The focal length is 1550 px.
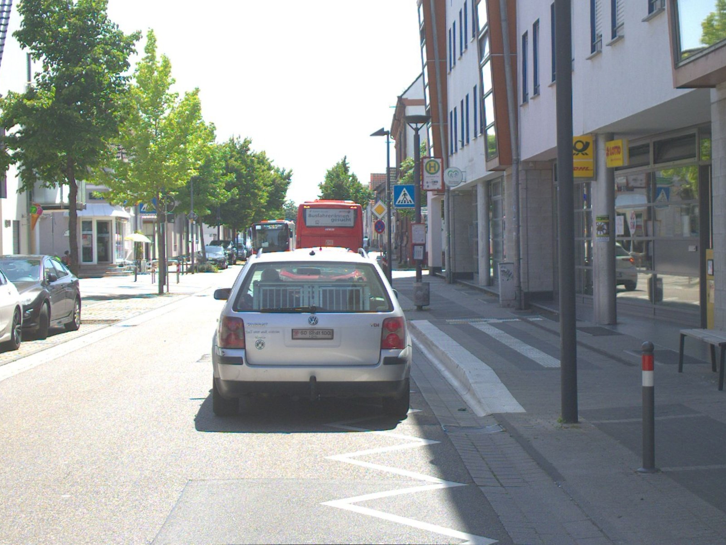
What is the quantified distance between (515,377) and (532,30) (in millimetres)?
18309

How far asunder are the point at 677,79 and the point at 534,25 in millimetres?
14325

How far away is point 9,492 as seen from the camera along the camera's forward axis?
974cm

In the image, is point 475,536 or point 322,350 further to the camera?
point 322,350

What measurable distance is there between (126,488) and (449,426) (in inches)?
159

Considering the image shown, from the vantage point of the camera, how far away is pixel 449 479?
33.6 ft

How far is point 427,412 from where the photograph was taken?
47.0 feet

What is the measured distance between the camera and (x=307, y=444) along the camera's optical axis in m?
12.0

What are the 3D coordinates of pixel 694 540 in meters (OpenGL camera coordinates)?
(1.72, -1.38, -8.11)

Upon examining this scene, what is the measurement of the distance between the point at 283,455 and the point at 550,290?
2249cm

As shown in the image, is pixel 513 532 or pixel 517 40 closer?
pixel 513 532

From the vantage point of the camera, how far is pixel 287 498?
9221 millimetres

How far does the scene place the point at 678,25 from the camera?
19.0 m

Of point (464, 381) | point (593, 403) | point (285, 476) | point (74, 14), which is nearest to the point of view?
point (285, 476)

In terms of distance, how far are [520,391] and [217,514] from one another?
22.7 ft

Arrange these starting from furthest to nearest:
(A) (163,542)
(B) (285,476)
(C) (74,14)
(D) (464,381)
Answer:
(C) (74,14)
(D) (464,381)
(B) (285,476)
(A) (163,542)

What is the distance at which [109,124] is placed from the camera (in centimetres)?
3289

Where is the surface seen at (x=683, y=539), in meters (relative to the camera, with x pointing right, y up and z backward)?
(1.68, -1.39, -8.18)

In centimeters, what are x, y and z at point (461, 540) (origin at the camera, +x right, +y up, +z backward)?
(52, -140, -819)

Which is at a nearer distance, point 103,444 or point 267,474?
point 267,474

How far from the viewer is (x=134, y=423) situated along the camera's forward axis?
43.4 ft

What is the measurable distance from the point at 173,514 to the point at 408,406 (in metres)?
4.63

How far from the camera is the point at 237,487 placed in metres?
9.85
